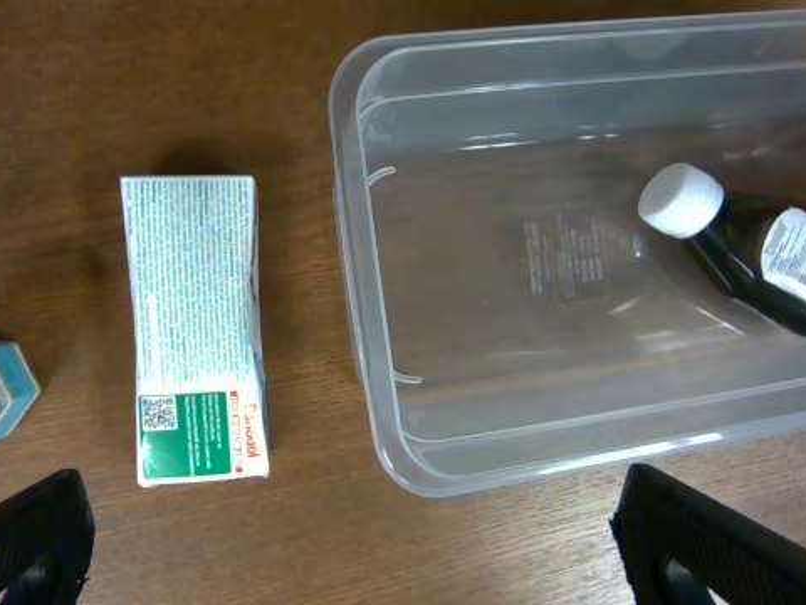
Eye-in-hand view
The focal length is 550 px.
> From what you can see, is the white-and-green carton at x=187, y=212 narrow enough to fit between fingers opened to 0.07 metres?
Yes
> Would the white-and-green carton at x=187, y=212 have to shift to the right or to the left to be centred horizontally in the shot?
Right
